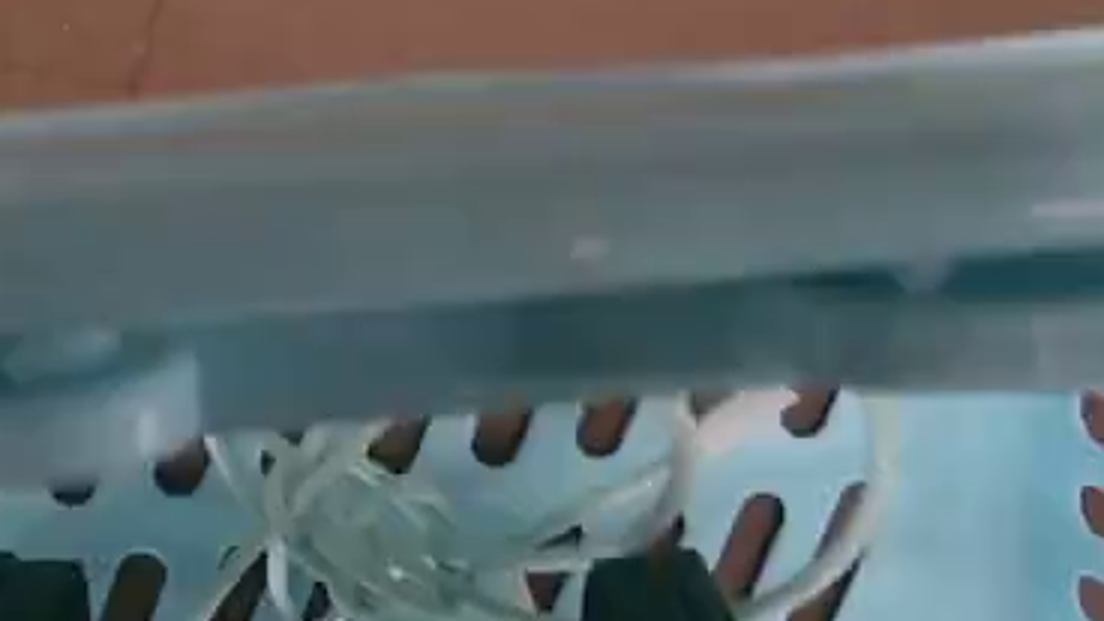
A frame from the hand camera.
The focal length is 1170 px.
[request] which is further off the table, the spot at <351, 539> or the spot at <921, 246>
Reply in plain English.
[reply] The spot at <921, 246> is higher.
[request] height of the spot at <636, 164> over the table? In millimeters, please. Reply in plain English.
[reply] It's 177 millimetres up.
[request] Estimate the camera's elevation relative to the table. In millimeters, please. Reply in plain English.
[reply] It's 232 millimetres up.
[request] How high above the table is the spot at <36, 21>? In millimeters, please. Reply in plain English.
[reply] Its height is 0 millimetres.
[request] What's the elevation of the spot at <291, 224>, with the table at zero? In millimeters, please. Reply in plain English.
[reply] It's 176 millimetres up.
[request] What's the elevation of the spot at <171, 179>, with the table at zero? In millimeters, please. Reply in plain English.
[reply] It's 175 millimetres up.
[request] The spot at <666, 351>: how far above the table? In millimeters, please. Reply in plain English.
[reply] It's 171 millimetres up.
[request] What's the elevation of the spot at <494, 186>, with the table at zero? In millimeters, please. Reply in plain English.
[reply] It's 177 millimetres up.
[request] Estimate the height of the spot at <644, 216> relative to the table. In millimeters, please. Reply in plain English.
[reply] Its height is 177 millimetres.
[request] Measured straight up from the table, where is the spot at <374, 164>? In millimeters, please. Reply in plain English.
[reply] Its height is 176 millimetres.
